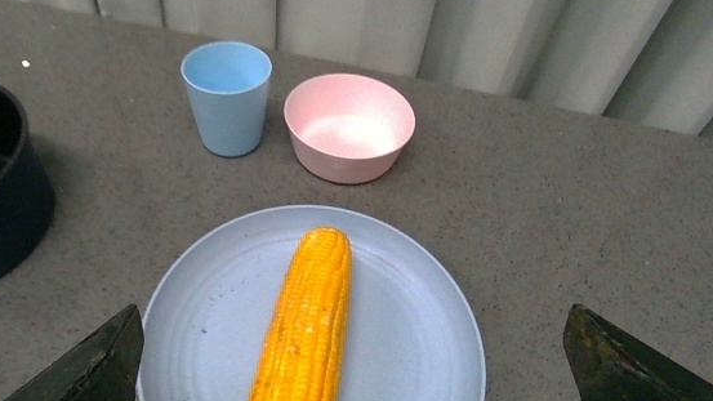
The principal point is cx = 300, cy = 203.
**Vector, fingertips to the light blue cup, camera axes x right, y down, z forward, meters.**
-0.078, -0.146, 0.388

